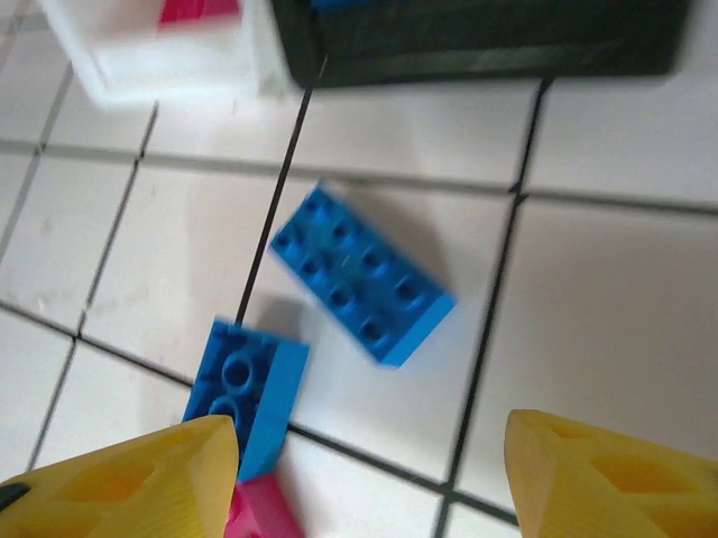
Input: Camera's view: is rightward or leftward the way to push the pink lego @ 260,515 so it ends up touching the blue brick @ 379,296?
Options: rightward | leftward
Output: rightward
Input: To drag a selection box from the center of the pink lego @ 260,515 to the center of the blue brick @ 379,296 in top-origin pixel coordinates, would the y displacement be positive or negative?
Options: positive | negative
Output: negative
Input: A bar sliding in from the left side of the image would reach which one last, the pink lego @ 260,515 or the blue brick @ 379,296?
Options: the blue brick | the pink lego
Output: the blue brick
